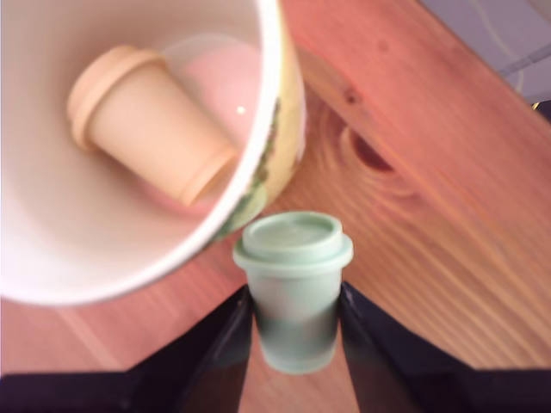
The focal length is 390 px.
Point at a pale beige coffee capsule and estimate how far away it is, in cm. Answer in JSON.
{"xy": [129, 109], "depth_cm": 10.8}
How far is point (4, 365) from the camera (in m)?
0.17
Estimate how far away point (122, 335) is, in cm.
15.9
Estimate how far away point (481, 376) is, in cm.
5.3
